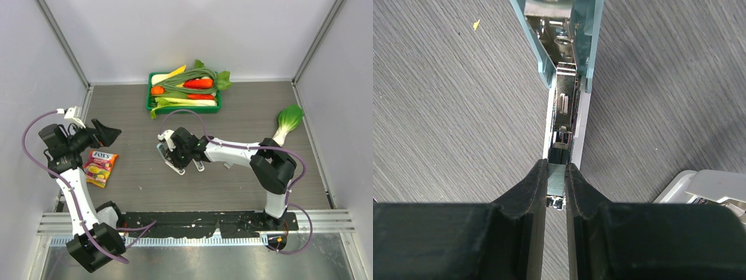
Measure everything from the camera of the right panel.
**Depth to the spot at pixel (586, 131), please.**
17.5 centimetres

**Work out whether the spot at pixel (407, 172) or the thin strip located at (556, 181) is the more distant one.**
the spot at pixel (407, 172)

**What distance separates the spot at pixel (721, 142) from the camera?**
16.2 centimetres

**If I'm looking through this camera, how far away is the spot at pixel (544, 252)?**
20.9 centimetres

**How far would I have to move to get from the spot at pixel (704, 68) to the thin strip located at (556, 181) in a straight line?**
12.6 centimetres

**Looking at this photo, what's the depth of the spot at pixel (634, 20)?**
15.1 centimetres

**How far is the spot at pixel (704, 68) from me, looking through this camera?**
15.2 centimetres

